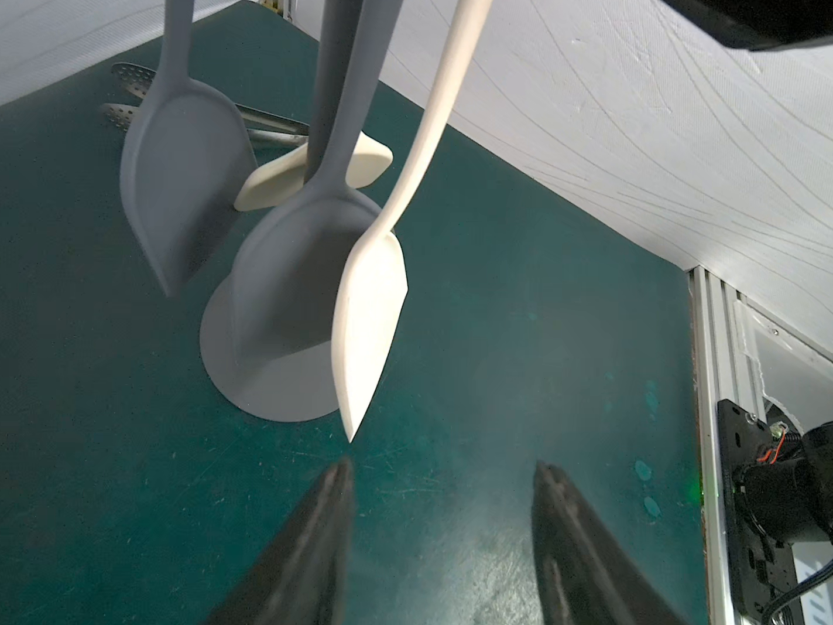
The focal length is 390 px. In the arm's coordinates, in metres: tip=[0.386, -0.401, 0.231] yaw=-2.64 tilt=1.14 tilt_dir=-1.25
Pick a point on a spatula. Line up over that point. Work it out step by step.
Spatula: at (353, 364)
Going straight down, the gripper lands at: (325, 548)
Gap right in the picture ~ -0.020 m (measured parallel to the ground, though from here the point appears right of the landing spot)
Gap up in the picture ~ 0.044 m
Picture right, in the arm's axes = (cos(yaw), sin(yaw)) = (cos(-2.64), sin(-2.64)) = (-0.877, -0.481)
Picture up, in the arm's axes = (-sin(yaw), cos(yaw)) = (0.481, -0.877)
Move = gap right * picture right + gap up * picture up = -0.020 * (-0.877, -0.481) + 0.044 * (0.481, -0.877) = (0.039, -0.029) m
Target = tip + move = (0.386, -0.401) + (0.039, -0.029) = (0.425, -0.430) m
Distance to move = sqrt(0.039**2 + (-0.029)**2) = 0.049 m
Lined up before moving (within 0.02 m)? 0.049 >= 0.02, so no
